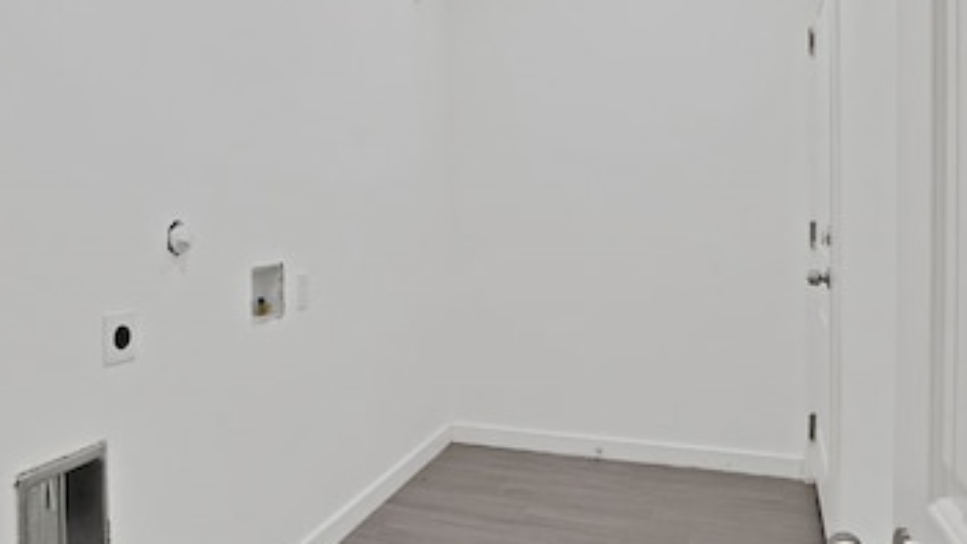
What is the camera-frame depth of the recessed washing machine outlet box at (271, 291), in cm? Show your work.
Edges: (268, 264), (268, 320)
True span across the view ≈ 16.4 cm
Span in pixels = 320 - 264 = 56 px
Focal length ≈ 950 px
Depth = focal length * true span / span in pixels = 950 * 16.4 / 56 = 278.2 cm
